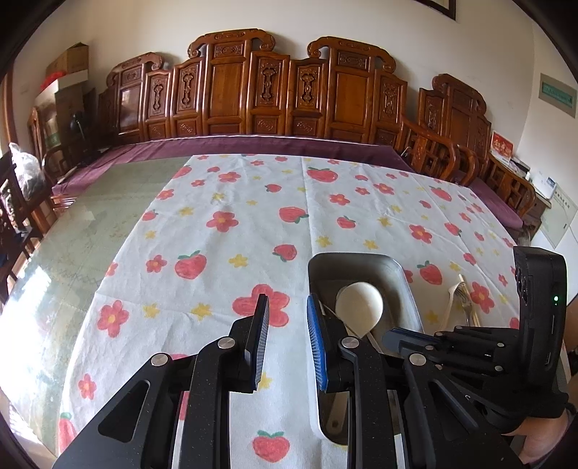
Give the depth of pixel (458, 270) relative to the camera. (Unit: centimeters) 32.5
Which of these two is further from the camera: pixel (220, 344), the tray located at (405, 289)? tray located at (405, 289)
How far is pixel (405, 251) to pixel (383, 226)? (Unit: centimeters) 7.0
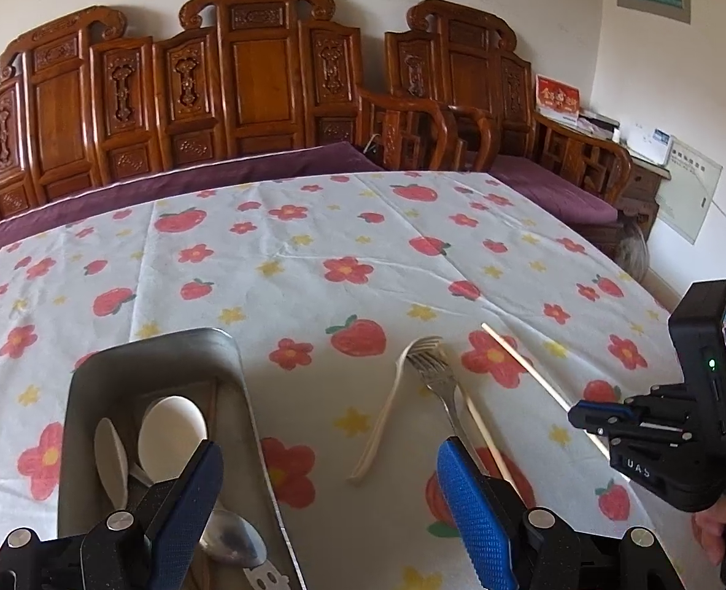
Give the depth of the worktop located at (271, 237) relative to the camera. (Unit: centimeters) 46.0
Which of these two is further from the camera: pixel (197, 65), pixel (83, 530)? pixel (197, 65)
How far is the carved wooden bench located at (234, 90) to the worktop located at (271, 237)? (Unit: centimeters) 90.3
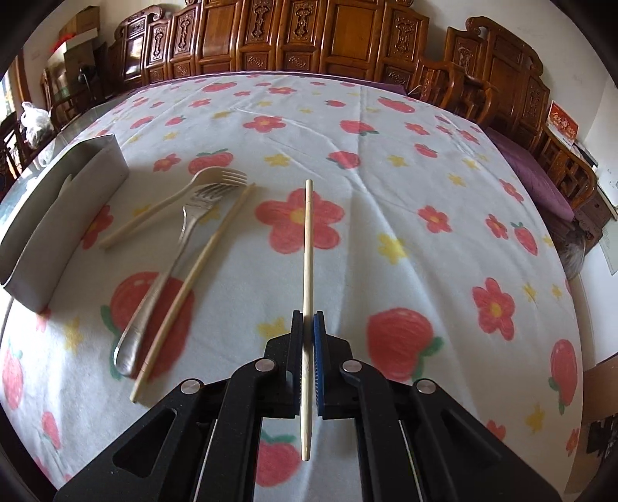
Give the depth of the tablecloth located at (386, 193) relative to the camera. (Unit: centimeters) 20.7
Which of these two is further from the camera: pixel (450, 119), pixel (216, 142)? pixel (450, 119)
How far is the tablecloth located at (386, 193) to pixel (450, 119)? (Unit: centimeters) 39.8
